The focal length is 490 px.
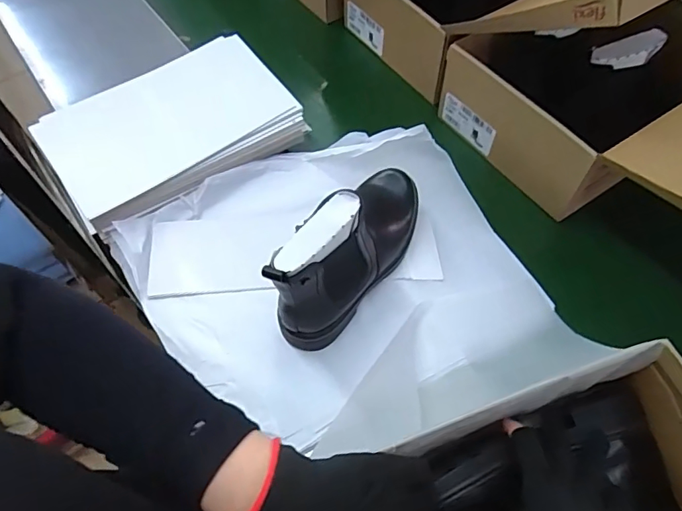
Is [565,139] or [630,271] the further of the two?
[630,271]

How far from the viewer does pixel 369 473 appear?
314mm

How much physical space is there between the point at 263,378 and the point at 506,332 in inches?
11.07

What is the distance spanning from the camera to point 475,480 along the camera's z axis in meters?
0.40

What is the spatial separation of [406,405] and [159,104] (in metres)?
0.54

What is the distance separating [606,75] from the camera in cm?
75.2

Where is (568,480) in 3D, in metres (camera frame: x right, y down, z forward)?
(0.166, 0.165, 0.361)

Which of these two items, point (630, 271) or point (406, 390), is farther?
point (630, 271)

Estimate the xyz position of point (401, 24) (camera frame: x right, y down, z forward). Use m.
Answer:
(0.095, -0.363, 0.774)

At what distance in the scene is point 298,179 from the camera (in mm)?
665

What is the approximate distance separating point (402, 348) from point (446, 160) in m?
0.27

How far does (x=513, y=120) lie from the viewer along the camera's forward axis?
646 millimetres

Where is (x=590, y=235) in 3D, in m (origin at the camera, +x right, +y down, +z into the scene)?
(0.331, -0.027, 0.654)

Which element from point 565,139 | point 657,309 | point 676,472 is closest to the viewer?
point 676,472

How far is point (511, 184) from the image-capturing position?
0.71 meters

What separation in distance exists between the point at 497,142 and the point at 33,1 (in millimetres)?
1400

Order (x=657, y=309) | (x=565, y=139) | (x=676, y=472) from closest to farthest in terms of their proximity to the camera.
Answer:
(x=676, y=472) < (x=565, y=139) < (x=657, y=309)

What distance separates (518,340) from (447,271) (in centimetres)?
11.7

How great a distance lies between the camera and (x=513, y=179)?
2.298 ft

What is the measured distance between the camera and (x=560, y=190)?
633mm

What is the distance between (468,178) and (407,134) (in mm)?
168

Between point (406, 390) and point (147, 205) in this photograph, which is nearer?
point (406, 390)

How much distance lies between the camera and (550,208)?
66.4 cm
